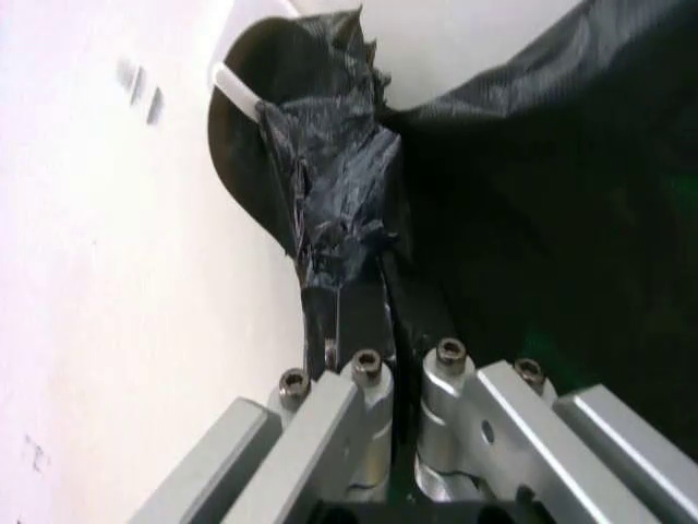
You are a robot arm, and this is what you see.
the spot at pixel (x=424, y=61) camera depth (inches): 5.4
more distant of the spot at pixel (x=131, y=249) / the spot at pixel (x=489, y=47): spot at pixel (x=131, y=249)
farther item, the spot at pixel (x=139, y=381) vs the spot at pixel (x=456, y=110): spot at pixel (x=139, y=381)
